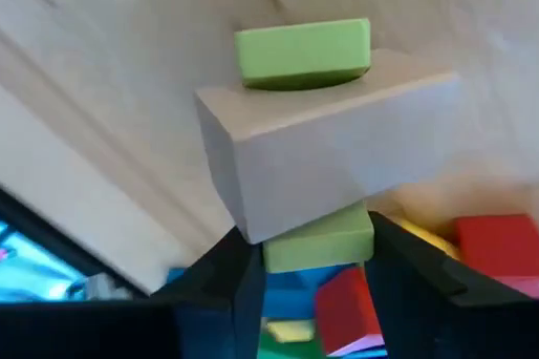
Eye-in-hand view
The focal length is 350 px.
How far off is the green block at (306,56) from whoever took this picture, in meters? Roughly 0.077 meters.
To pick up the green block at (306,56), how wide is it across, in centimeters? 1.4 centimeters, roughly.
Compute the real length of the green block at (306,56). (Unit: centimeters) I'd guess 3.0 centimeters.
